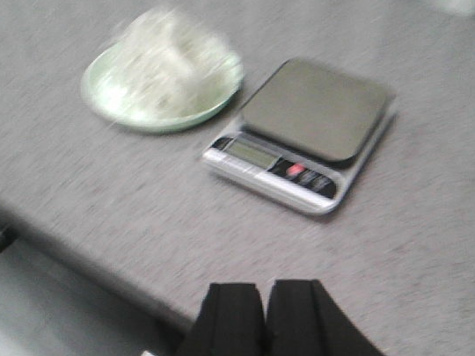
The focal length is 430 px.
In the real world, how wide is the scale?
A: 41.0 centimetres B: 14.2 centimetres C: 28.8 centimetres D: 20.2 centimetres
B
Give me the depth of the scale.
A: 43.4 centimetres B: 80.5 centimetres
A
